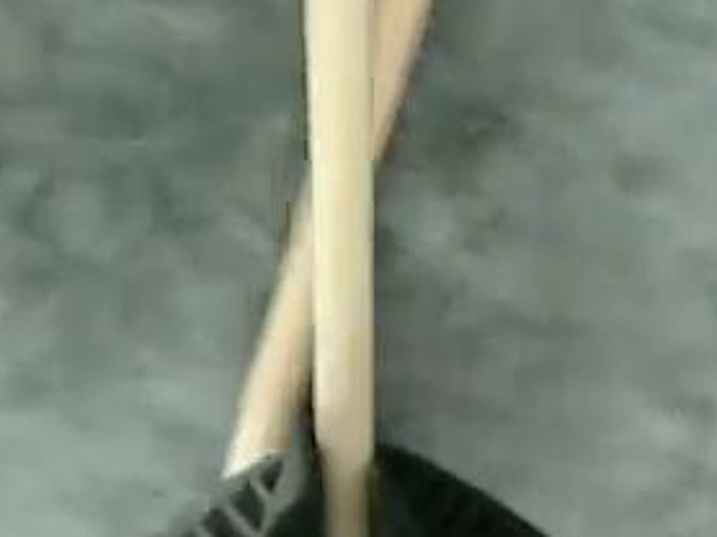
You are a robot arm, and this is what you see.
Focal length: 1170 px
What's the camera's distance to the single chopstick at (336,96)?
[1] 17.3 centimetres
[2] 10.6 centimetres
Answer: 2
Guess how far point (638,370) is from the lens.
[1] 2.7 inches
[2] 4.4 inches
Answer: 2
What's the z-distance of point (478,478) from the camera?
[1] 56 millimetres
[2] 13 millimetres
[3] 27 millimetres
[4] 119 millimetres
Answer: 4
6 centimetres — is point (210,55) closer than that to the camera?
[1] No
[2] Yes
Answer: 1
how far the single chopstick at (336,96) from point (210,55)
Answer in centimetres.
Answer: 1.2 centimetres.
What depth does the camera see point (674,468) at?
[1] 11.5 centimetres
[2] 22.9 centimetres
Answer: 1
